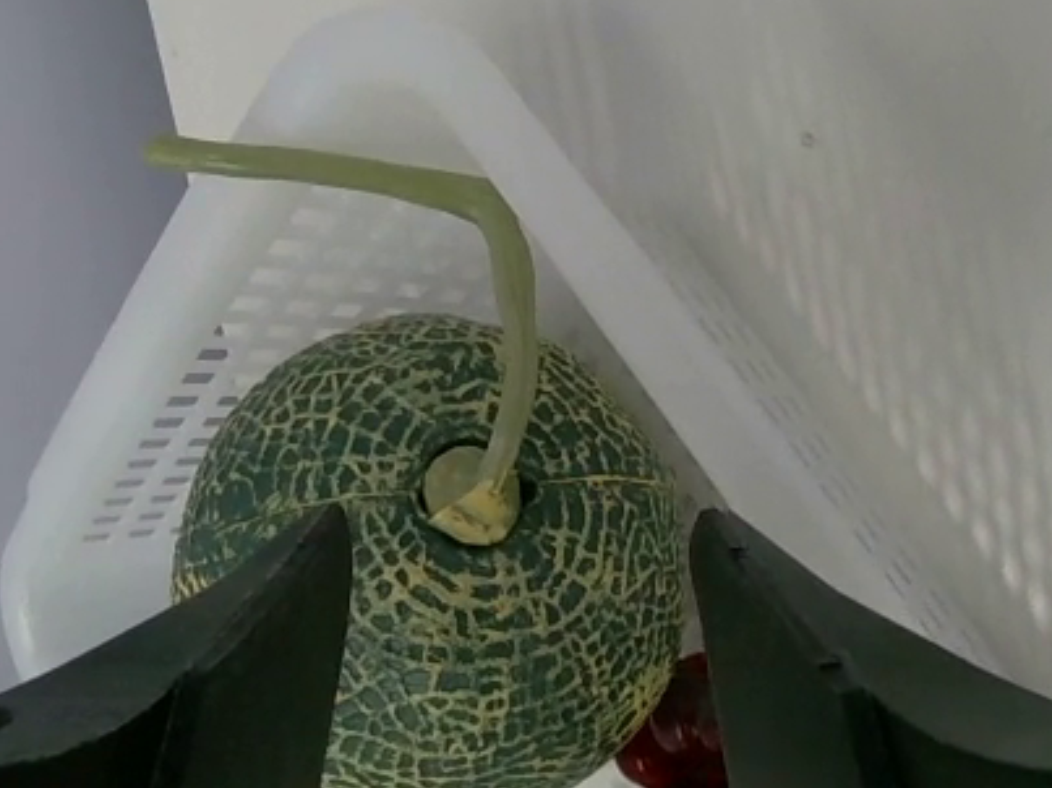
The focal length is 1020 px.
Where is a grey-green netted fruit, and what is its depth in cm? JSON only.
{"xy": [450, 635], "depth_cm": 19.0}
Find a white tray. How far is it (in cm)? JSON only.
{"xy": [361, 61], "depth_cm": 18.9}
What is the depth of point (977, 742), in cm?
6.8
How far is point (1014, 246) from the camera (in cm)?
22.0
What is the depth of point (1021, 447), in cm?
22.7
